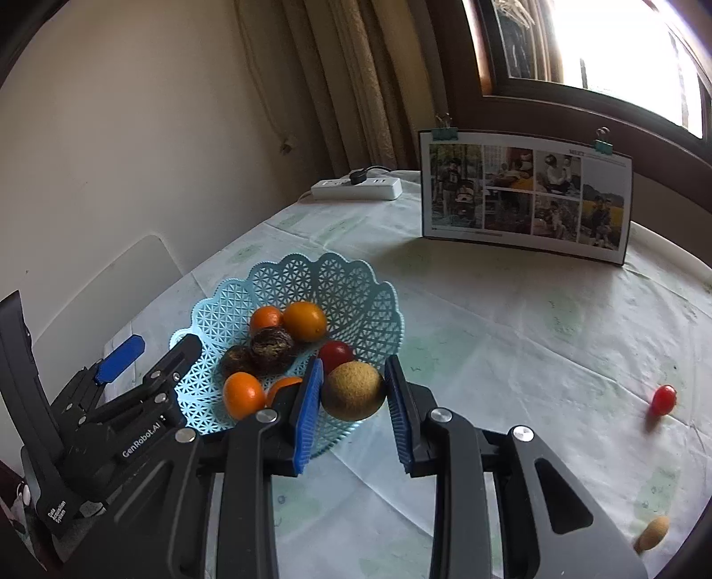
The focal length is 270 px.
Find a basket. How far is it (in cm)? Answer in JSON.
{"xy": [359, 306], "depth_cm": 24.5}
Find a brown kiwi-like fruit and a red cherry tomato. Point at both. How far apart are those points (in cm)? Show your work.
Brown kiwi-like fruit: pixel (273, 352), depth ≈ 21.8 cm
Red cherry tomato: pixel (334, 352), depth ≈ 21.2 cm
Difference in the image plane ≈ 5.2 cm
Depth difference = 21.8 - 21.2 = 0.6 cm
Straight-line distance = sqrt(difference in the image plane^2 + depth difference^2) = sqrt(5.2^2 + 0.6^2) = 5.2 cm
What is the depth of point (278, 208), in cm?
83.2
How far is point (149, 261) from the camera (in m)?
0.597
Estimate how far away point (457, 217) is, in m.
0.322
